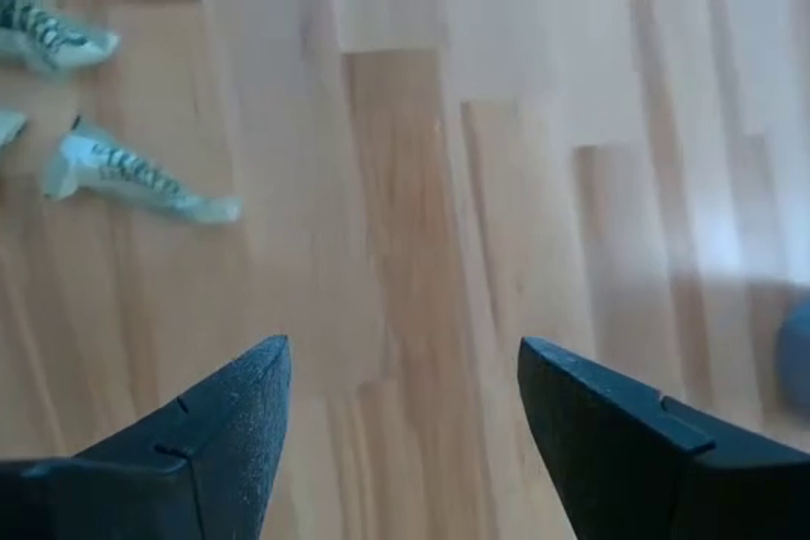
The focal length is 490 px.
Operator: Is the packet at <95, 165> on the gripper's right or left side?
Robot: Left
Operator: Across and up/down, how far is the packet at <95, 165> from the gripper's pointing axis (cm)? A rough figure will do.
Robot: 9 centimeters to the left and 4 centimeters up
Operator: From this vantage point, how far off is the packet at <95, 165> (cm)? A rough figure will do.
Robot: 14 centimeters
